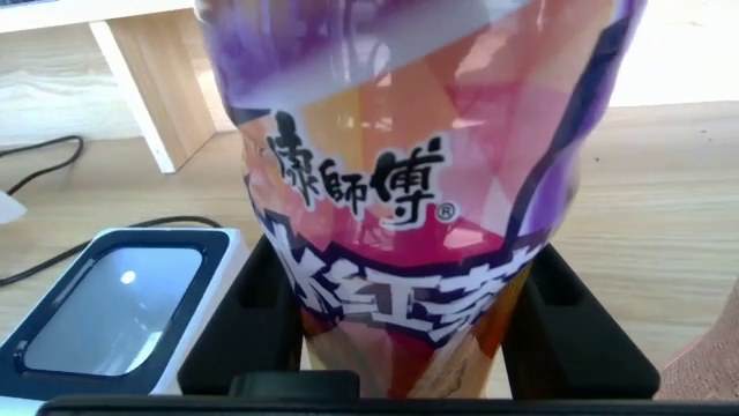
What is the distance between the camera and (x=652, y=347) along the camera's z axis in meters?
0.17

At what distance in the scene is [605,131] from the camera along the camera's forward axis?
0.999 ft

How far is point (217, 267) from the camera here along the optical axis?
182 mm

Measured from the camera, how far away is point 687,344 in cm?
16.8
